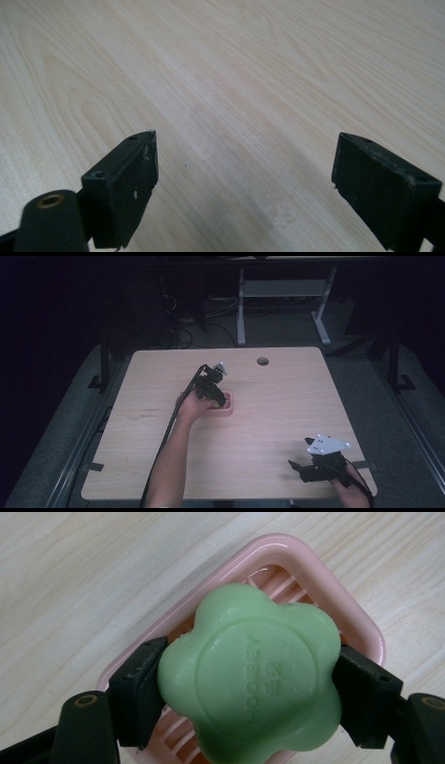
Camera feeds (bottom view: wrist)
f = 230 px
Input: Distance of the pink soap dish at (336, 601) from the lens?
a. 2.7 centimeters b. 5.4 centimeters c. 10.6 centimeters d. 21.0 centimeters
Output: c. 10.6 centimeters
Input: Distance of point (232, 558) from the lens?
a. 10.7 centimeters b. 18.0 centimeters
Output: a. 10.7 centimeters
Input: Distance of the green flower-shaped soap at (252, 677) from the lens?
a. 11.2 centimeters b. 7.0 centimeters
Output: b. 7.0 centimeters
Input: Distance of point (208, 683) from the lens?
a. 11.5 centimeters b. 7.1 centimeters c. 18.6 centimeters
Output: b. 7.1 centimeters
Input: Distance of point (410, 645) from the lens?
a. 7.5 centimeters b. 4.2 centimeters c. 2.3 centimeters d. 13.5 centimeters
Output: d. 13.5 centimeters
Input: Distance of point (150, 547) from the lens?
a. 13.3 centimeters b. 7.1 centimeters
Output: a. 13.3 centimeters
